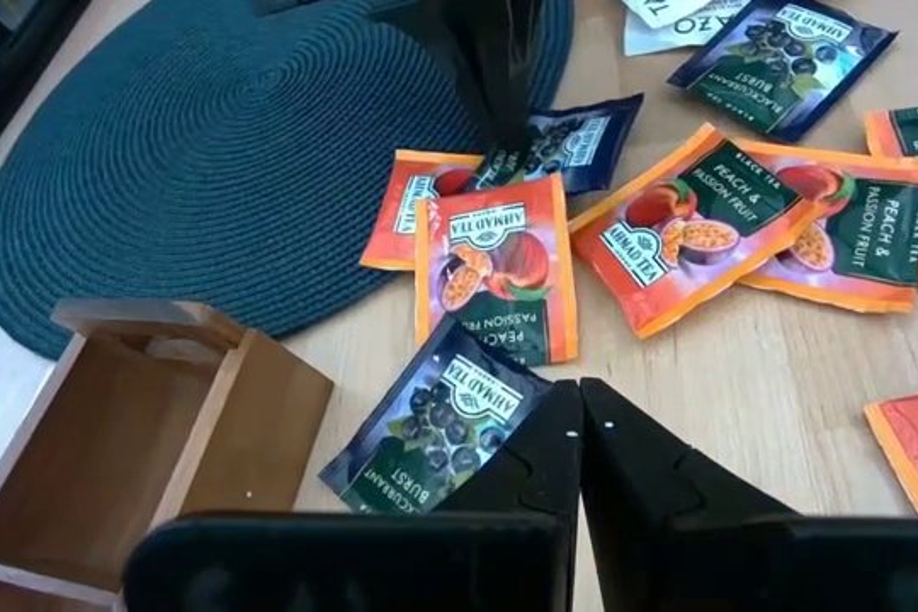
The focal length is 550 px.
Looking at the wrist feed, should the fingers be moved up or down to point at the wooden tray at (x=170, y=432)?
Down
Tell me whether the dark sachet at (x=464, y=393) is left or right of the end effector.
Left
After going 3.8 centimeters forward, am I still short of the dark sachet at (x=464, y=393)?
Yes
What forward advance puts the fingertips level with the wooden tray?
9.2 centimeters
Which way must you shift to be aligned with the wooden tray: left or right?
Left
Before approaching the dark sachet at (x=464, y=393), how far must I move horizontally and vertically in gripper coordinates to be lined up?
Left 3.3 centimeters, down 4.0 centimeters
